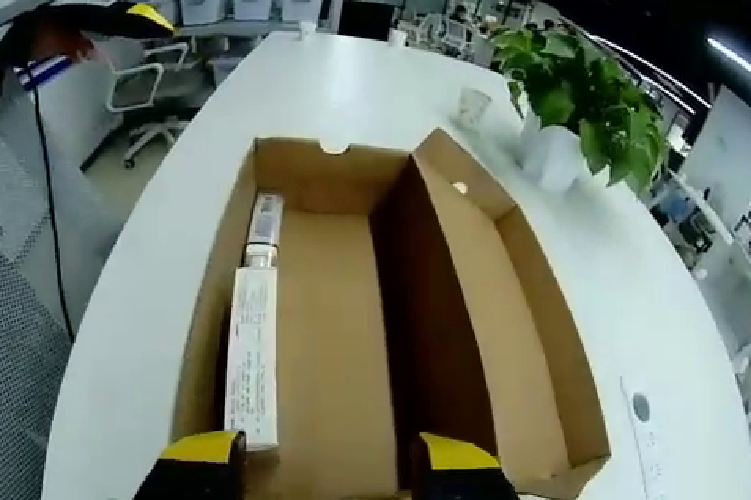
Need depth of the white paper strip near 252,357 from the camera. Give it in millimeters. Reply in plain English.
From the viewpoint of this photo, the white paper strip near 252,357 is 177 millimeters away.
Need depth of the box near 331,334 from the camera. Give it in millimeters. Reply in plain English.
From the viewpoint of this photo, the box near 331,334 is 266 millimeters away.
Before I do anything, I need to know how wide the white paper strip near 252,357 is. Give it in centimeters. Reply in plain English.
A grasp on the white paper strip near 252,357 requires a jaw opening of about 2.6 centimeters.
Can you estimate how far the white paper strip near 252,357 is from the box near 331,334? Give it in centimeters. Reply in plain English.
The vector from the box near 331,334 to the white paper strip near 252,357 has a length of 9.9 centimeters.
